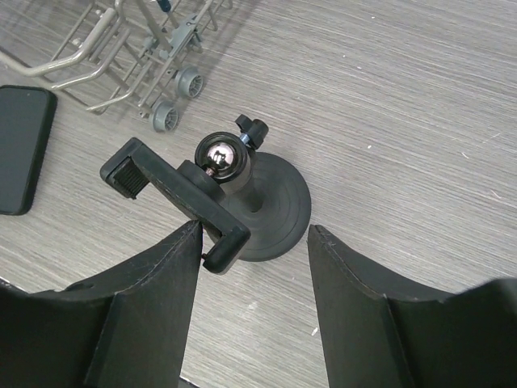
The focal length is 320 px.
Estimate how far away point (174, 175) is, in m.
0.142
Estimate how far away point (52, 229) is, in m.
0.346
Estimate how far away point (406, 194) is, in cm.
31.8
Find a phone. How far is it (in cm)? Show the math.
Position in the image: (27, 108)
Edge pixels: (28, 87), (28, 210)
Size in the image = 210 - 87 = 123 px
True size ~ 14.5 cm
Distance = focal length * true size / size in the image = 320 * 14.5 / 123 = 37.7 cm
